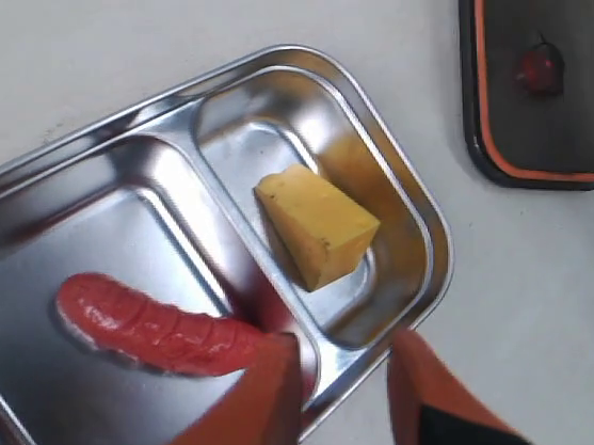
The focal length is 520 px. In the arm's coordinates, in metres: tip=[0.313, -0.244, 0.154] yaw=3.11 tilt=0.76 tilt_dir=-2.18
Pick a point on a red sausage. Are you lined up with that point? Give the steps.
Red sausage: pixel (108, 314)
Spot straight below the gripper: (200, 370)
Offset right in the picture ~ -0.042 m
Offset up in the picture ~ 0.023 m
Picture right, in the arm's axes = (cos(yaw), sin(yaw)) = (cos(3.11), sin(3.11)) = (-1.000, 0.032)
Picture up, in the arm's axes = (-sin(yaw), cos(yaw)) = (-0.032, -1.000)
Move = offset right * picture right + offset up * picture up = -0.042 * (-1.000, 0.032) + 0.023 * (-0.032, -1.000) = (0.041, -0.024) m
Target = tip + move = (0.313, -0.244) + (0.041, -0.024) = (0.354, -0.268) m
Length of the move = sqrt(0.041**2 + (-0.024)**2) = 0.048 m
Lined up (within 0.02 m)? 0.048 >= 0.02, so no
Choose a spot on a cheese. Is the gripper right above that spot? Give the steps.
Cheese: pixel (325, 229)
Spot straight below the gripper: (200, 370)
Offset right in the picture ~ 0.054 m
Offset up in the picture ~ 0.070 m
Picture right, in the arm's axes = (cos(yaw), sin(yaw)) = (cos(3.11), sin(3.11)) = (-1.000, 0.032)
Picture up, in the arm's axes = (-sin(yaw), cos(yaw)) = (-0.032, -1.000)
Move = offset right * picture right + offset up * picture up = 0.054 * (-1.000, 0.032) + 0.070 * (-0.032, -1.000) = (-0.056, -0.068) m
Target = tip + move = (0.313, -0.244) + (-0.056, -0.068) = (0.257, -0.312) m
Length of the move = sqrt((-0.056)**2 + (-0.068)**2) = 0.088 m
Lined up (within 0.02 m)? 0.088 >= 0.02, so no
